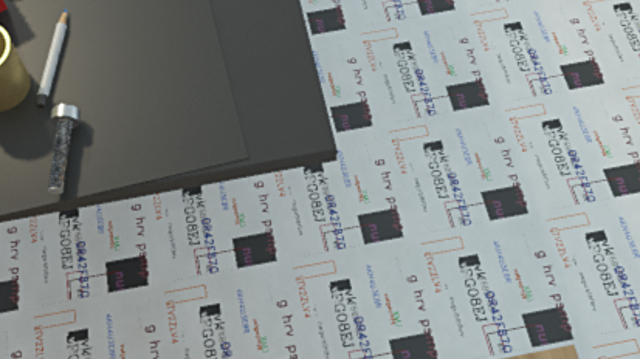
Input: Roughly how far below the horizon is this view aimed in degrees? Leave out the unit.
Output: 65
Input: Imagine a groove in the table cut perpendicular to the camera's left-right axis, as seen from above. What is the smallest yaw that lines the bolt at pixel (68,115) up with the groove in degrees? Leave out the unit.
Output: 2
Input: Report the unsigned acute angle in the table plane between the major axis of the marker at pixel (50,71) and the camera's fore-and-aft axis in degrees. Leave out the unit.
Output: 3
